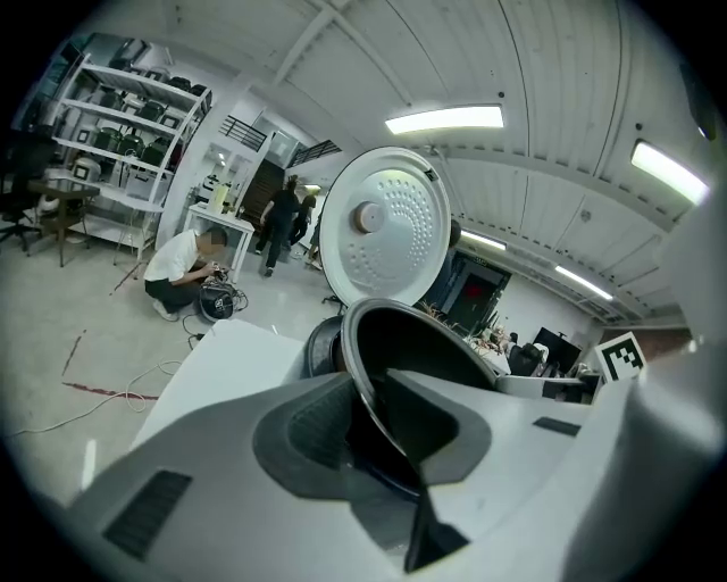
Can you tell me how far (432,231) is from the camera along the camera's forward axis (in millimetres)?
307

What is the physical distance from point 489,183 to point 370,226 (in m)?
2.85

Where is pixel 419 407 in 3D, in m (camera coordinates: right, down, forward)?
(0.026, 0.059, 0.073)

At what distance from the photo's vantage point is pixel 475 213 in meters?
2.90

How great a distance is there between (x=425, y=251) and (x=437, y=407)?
29.3 centimetres

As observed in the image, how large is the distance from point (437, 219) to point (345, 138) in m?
3.22

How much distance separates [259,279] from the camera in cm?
240.0

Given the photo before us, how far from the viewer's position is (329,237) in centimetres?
19.5

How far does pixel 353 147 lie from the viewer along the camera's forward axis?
8.265 ft

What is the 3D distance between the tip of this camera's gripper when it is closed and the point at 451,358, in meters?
0.11

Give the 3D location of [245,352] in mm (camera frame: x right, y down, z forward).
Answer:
(-268, 141, 320)

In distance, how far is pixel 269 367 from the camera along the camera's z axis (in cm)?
32.4

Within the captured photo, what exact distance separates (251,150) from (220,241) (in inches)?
266.93

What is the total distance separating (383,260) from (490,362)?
178.7 cm

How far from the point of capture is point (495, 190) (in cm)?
197.8

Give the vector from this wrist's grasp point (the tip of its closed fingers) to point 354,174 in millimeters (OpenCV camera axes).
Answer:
(-23, -189, 71)

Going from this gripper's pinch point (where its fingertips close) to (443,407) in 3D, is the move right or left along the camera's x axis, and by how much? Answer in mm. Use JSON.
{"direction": "right", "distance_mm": 27}

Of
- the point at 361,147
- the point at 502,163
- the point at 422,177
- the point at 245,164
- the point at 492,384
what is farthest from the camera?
the point at 245,164

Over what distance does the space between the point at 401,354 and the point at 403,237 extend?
18.8 centimetres

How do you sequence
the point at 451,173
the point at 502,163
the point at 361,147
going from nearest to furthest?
the point at 502,163 < the point at 451,173 < the point at 361,147

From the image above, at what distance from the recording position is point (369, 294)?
27.5cm

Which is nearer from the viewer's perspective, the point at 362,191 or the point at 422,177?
the point at 362,191

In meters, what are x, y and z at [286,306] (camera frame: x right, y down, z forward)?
(-1.079, 0.228, 2.163)

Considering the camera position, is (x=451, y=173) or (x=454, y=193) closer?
(x=451, y=173)

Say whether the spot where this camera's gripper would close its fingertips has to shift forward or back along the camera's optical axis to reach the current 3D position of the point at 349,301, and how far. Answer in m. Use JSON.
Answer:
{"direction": "forward", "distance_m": 0.130}

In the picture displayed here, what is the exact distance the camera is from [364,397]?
3.75 inches
